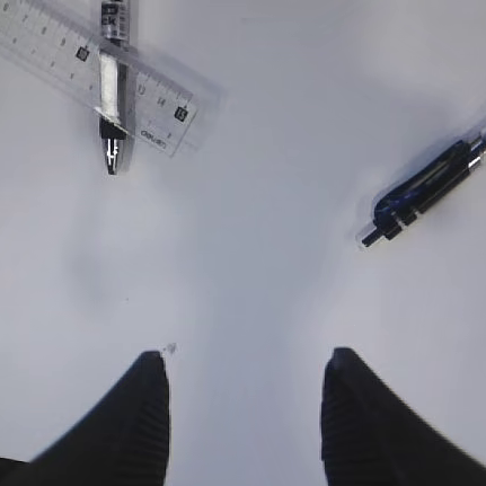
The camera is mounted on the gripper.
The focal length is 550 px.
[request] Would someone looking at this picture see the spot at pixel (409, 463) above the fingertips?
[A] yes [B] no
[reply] B
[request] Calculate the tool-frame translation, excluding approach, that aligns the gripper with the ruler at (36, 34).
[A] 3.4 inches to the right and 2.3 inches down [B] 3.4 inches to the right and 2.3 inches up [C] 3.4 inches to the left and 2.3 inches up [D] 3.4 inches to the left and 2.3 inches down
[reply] C
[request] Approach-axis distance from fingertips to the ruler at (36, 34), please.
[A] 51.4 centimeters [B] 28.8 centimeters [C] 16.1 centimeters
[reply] C
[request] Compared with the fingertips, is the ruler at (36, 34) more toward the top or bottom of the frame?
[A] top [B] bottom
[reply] A
